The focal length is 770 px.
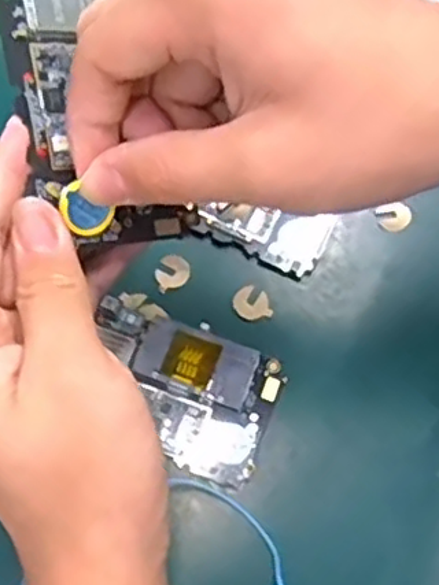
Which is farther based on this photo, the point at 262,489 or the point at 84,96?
the point at 262,489

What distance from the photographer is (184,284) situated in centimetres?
39.9

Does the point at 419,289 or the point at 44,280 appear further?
the point at 419,289

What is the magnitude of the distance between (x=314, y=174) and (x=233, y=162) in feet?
0.078

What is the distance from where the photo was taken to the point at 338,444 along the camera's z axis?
14.69 inches

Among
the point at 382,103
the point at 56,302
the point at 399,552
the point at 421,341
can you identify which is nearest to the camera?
the point at 382,103

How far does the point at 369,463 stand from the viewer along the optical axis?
370 millimetres

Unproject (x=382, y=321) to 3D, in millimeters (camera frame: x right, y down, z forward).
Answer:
(83, 15, 399)

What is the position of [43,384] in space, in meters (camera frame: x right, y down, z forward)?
(-0.053, 0.028, 0.226)

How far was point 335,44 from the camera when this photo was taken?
0.215 meters

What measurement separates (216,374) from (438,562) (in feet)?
0.442

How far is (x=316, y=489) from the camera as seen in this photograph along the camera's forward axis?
0.364m

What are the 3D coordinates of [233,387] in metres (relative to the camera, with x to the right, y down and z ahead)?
(0.007, 0.047, 0.375)

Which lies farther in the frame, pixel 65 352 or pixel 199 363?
pixel 199 363

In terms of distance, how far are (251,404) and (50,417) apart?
0.165m

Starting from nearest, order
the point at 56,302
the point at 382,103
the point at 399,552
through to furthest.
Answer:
the point at 382,103
the point at 56,302
the point at 399,552

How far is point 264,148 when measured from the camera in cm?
22.3

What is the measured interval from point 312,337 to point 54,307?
18.0 centimetres

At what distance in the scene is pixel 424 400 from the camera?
385 millimetres

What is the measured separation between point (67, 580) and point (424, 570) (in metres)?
0.191

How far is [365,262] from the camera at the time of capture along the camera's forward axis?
1.334 feet

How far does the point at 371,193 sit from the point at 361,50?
0.129 ft

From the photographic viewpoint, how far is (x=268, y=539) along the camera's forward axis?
353 millimetres
